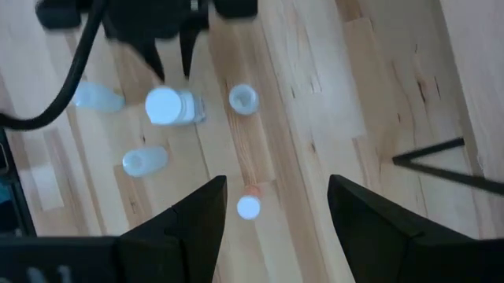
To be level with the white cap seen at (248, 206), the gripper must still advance 151 millimeters.
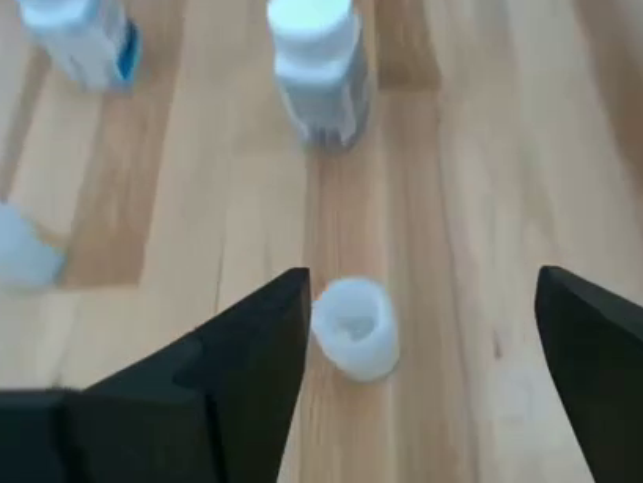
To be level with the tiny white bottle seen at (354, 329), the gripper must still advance 70 millimeters.
